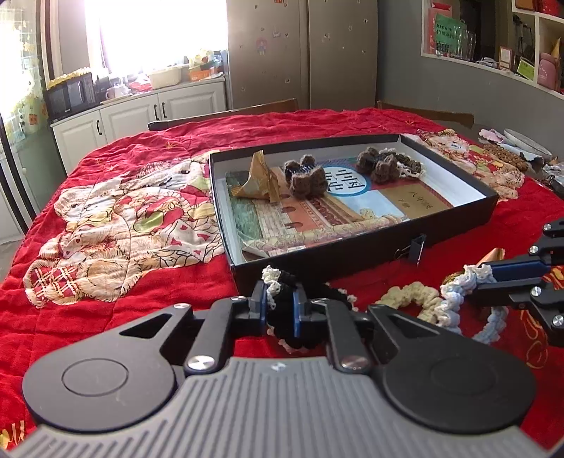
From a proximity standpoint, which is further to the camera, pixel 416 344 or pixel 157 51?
pixel 157 51

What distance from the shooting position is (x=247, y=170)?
353 millimetres

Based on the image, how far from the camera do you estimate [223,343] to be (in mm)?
69

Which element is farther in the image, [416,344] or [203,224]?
[203,224]

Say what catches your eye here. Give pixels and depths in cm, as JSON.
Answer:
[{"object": "shallow black cardboard box", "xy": [353, 254], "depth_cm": 19.7}]

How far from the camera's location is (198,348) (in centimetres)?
6.5

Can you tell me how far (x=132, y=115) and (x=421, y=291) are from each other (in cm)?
188.7

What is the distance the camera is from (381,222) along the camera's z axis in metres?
0.257

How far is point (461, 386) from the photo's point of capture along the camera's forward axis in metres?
0.042

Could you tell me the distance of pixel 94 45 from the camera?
4.417ft

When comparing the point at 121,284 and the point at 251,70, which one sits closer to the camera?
the point at 121,284

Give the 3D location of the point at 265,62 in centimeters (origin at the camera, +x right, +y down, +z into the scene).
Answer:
(-7.3, -86.9, 122.4)

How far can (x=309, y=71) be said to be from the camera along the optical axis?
130.4cm

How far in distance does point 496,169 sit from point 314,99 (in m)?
1.212

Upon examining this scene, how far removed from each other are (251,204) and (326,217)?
83mm

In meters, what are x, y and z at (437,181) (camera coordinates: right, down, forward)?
(0.230, -0.062, 0.329)

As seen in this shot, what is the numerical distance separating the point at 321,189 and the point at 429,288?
0.550 feet

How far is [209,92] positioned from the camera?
1.552 meters
